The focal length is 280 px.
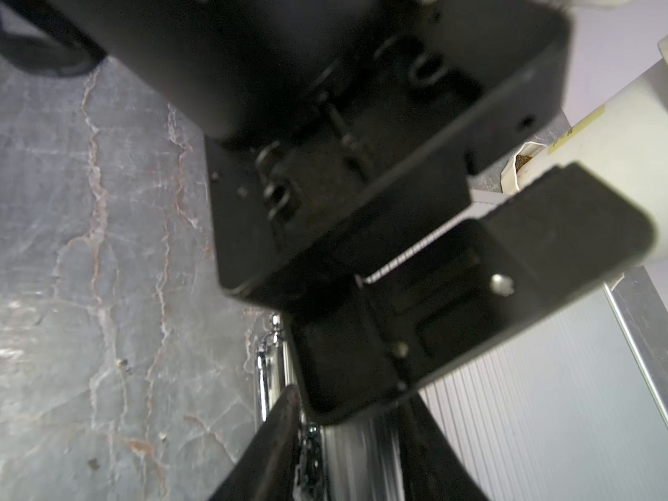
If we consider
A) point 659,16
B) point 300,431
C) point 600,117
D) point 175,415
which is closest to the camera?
point 300,431

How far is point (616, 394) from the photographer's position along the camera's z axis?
0.137 m

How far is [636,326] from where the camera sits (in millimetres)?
279

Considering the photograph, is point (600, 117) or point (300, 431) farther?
point (600, 117)

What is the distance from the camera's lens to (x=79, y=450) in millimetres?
108

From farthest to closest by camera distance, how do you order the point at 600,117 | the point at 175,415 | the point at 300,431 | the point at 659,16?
the point at 659,16 → the point at 600,117 → the point at 175,415 → the point at 300,431

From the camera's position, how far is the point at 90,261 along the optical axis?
0.426 ft

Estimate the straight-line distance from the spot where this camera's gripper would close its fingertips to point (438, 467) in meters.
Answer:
0.042

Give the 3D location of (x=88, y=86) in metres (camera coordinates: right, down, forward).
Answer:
(-0.135, -0.084, 0.158)

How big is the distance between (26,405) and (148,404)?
3.8 centimetres

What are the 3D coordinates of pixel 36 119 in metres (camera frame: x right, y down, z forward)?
(-0.147, -0.060, 0.143)

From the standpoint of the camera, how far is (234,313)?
0.144 m

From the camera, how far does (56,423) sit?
0.354 feet

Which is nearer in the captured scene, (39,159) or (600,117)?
(39,159)

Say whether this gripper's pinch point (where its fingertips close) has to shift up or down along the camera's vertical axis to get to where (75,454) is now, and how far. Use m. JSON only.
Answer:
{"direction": "down", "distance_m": 0.021}

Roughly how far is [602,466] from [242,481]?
0.509ft

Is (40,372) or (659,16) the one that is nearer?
(40,372)

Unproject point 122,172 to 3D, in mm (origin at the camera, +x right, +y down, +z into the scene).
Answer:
(-109, -38, 149)

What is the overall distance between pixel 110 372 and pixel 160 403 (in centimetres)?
2.3

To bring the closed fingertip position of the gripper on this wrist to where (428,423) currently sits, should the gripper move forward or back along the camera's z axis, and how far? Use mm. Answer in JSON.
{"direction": "back", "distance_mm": 24}

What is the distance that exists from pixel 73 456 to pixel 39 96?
0.158 meters

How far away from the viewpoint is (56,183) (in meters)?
0.136

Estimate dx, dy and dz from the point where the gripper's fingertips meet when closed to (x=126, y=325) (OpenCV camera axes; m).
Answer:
(-0.095, -0.018, 0.030)

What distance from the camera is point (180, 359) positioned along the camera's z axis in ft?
0.424

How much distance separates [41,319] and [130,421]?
5.2cm

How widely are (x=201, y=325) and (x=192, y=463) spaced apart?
0.052 m

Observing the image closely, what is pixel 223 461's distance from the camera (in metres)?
0.122
